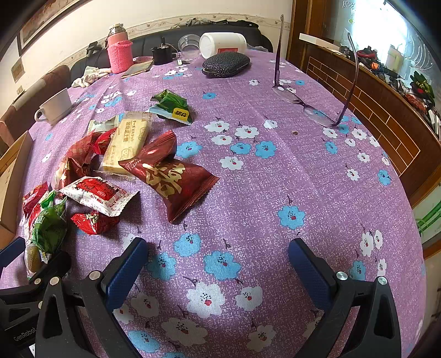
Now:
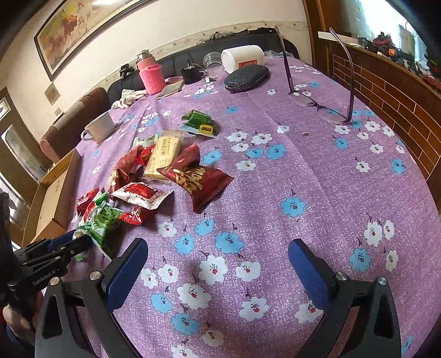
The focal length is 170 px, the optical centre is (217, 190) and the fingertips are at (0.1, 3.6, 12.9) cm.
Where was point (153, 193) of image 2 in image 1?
[112, 192]
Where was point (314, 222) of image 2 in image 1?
[315, 235]
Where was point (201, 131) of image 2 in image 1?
[175, 116]
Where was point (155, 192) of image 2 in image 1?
[116, 192]
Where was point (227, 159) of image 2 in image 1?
[208, 153]
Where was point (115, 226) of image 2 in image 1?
[64, 237]
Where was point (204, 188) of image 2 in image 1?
[184, 191]
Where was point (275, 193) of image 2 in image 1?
[270, 200]
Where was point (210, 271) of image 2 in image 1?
[202, 303]
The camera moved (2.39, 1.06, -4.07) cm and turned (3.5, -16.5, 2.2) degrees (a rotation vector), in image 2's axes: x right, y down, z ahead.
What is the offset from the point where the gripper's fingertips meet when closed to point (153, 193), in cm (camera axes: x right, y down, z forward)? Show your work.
In image 1: (112, 192)
Lens distortion: too large to triangulate
Depth by eye ≈ 18.0 cm
Right of the camera ≈ -7.3 cm
Down from the camera ≈ 0.3 cm
From the fingertips = (right, down, depth) - fingertips = (-7.3, 0.3, 18.0) - (0.1, 3.6, 12.9) = (-7.4, -3.3, 5.1) cm
Would the fingertips close on that exact spot? no
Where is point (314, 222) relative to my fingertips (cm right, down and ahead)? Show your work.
In image 1: (315, 235)
Lens distortion: noticeable, but triangulation still works here
Corrected for the turn = (315, 235) rotated by (-3.5, 16.5, -2.2) degrees = (402, 254)
Parallax in x = 402 - 314 = 88 px
Pixels from centre = 402 - 217 = 185 px
Depth = (focal length · move right - pixels from centre · move ahead) / parallax = (170 · 2.39 - 185 · (-4.07)) / 88 = (406.3 - (-752.95)) / 88 = 1159.25 / 88 = 13.2 cm
Right of the camera ≈ 8.6 cm
Down from the camera ≈ 2.9 cm
From the fingertips = (right, down, depth) - fingertips = (8.6, 2.9, 13.2) - (0.1, 3.6, 12.9) = (8.5, -0.7, 0.3) cm
Would the fingertips close on that exact spot? no
